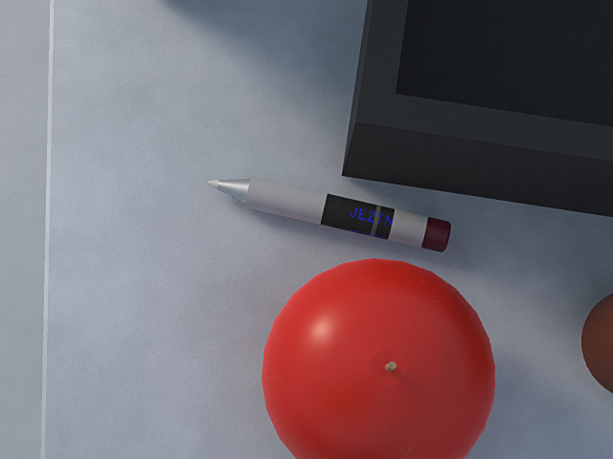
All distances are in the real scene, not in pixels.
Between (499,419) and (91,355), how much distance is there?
0.522 feet

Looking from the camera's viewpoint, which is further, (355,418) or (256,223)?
(256,223)

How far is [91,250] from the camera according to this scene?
427 mm

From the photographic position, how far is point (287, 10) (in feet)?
1.471

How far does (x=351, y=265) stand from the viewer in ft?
1.229

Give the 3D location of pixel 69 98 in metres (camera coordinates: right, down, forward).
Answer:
(-0.096, -0.053, 0.438)

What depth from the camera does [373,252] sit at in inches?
16.93

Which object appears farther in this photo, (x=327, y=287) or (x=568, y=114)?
(x=568, y=114)

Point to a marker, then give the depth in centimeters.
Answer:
[338, 212], 42.0 centimeters

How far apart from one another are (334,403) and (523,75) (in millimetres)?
172

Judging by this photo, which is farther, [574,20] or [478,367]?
[574,20]

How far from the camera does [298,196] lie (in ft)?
1.380

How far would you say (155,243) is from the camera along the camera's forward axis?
1.404ft

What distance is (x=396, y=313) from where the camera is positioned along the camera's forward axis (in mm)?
352

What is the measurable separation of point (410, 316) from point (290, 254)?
8.8 centimetres

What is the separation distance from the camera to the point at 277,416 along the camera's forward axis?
1.199 feet

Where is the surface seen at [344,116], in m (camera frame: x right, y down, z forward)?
(0.015, -0.046, 0.440)

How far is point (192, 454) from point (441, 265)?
12.1cm
